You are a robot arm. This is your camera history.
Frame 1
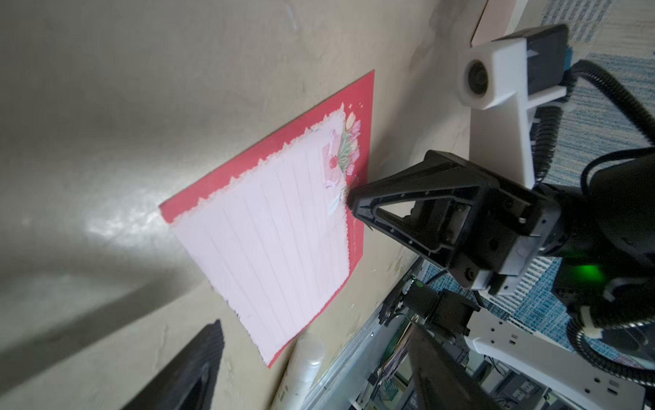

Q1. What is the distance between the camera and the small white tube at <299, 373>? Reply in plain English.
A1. The depth of the small white tube at <299, 373> is 8.3 in.

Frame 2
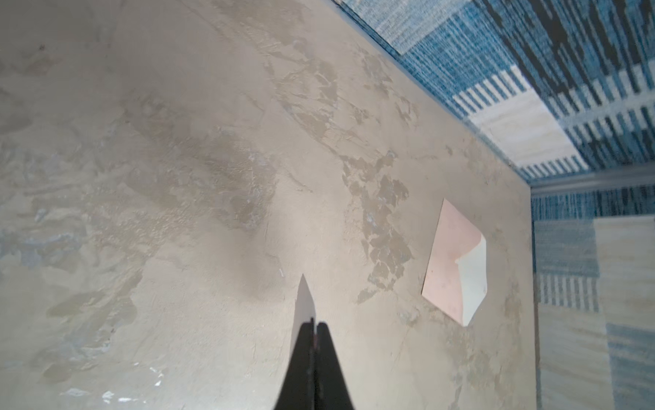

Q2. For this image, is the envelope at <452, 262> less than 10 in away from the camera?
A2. No.

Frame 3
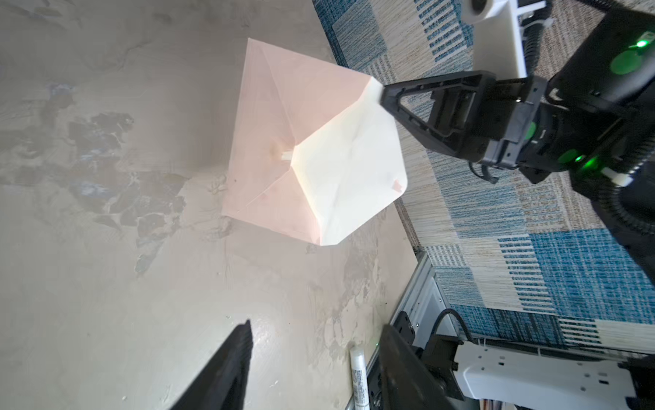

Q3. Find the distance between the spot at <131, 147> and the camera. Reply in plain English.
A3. Along the camera's viewing axis, the spot at <131, 147> is 10.8 in out.

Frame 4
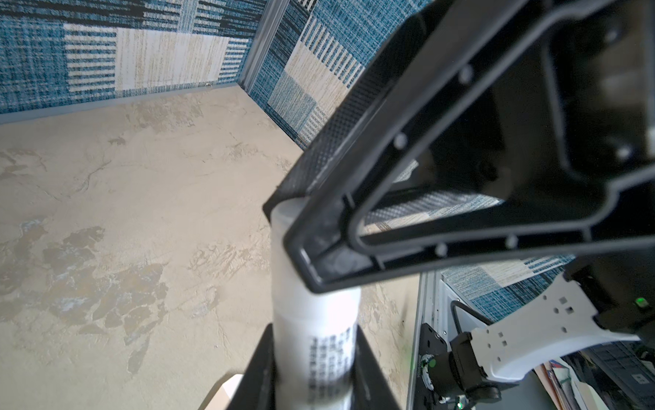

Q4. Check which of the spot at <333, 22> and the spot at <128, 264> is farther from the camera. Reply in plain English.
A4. From the camera's viewpoint, the farther of the spot at <333, 22> and the spot at <128, 264> is the spot at <333, 22>.

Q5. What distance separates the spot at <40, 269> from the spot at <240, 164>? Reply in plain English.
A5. The distance of the spot at <40, 269> from the spot at <240, 164> is about 12.8 in.

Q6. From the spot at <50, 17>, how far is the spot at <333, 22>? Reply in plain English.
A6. The distance separating the spot at <50, 17> and the spot at <333, 22> is roughly 19.8 in.

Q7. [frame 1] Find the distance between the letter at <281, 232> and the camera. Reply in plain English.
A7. The camera sees the letter at <281, 232> at a depth of 5.2 in.

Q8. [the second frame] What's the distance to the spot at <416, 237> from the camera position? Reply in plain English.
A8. Measured from the camera, the spot at <416, 237> is 15.1 in away.

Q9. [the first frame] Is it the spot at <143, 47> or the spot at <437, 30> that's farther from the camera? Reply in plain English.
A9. Between the spot at <143, 47> and the spot at <437, 30>, the one lying at greater depth is the spot at <437, 30>.

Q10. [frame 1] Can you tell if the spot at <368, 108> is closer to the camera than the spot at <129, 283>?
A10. No.

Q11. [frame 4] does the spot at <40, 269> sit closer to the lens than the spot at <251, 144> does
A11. Yes.

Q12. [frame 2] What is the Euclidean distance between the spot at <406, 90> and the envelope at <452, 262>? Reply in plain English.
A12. The estimated distance from the envelope at <452, 262> to the spot at <406, 90> is 10.8 in.

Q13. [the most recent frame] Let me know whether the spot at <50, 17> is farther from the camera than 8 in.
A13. Yes.

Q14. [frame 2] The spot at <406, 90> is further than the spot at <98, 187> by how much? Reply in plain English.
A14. Taking the spot at <98, 187> as the reference, the spot at <406, 90> is farther away by 9.2 in.

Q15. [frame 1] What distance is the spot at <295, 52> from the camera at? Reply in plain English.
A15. Judging by eye, the spot at <295, 52> is 3.6 in from the camera.

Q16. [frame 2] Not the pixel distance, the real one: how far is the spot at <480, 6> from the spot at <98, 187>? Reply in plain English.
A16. Measured point to point, the spot at <480, 6> and the spot at <98, 187> are 19.0 in apart.

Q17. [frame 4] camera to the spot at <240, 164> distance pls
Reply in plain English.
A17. The camera is separated from the spot at <240, 164> by 20.2 in.

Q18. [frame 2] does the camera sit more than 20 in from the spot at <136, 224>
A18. No.

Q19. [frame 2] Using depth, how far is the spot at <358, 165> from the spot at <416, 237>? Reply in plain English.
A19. Measured in 3D, the distance from the spot at <358, 165> to the spot at <416, 237> is 5.7 in.

